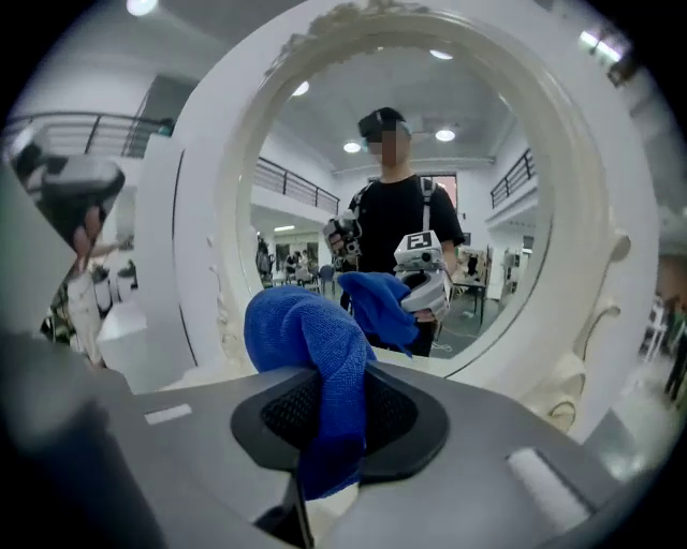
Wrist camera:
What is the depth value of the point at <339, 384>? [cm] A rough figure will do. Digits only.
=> 8
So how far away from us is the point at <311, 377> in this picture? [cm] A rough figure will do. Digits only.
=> 8
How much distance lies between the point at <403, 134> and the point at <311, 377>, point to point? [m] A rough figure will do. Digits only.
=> 0.80
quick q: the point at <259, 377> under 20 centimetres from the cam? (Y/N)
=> Y
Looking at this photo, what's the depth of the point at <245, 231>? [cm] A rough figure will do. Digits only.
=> 30
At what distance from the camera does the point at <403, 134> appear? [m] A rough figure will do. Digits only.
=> 0.51
